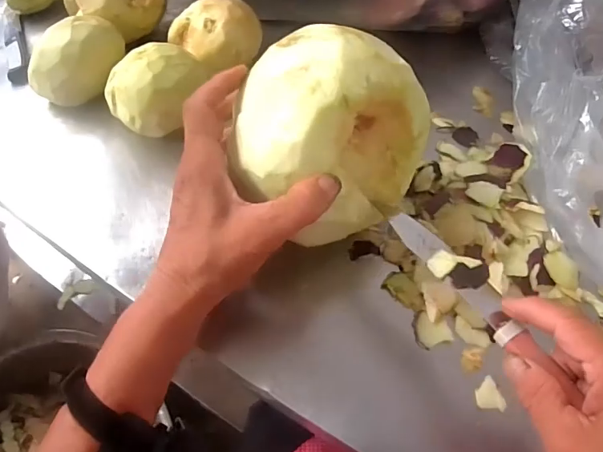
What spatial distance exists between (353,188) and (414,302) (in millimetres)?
88

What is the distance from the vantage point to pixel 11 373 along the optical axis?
0.881 metres

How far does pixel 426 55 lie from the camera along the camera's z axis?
0.615 m

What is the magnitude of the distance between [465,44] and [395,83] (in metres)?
0.401

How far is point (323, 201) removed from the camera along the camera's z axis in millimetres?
268

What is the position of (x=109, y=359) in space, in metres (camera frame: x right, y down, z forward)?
(-0.111, 0.073, 0.261)

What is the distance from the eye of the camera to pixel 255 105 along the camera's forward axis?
0.950 feet

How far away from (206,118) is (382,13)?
11.80 inches

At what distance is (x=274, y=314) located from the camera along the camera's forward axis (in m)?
0.384

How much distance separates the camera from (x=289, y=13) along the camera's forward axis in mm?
523

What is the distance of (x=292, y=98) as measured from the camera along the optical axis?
10.93 inches

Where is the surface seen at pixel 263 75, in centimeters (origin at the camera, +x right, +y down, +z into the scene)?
(-2.4, -9.4, 29.6)

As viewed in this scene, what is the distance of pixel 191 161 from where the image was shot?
0.282 m

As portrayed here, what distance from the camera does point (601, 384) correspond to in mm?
181

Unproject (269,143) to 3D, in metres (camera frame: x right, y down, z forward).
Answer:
(-0.018, -0.047, 0.277)
